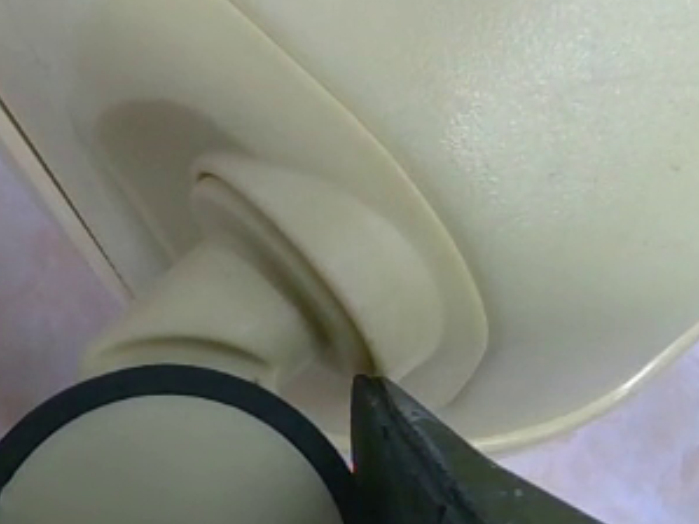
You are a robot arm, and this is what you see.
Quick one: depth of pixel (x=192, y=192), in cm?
15.2 centimetres
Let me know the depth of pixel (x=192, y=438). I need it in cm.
12.6 centimetres
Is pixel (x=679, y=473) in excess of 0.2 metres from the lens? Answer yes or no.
Yes
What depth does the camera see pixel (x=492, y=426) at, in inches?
7.3 inches
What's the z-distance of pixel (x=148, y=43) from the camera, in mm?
147 millimetres
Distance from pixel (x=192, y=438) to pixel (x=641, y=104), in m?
0.081 metres
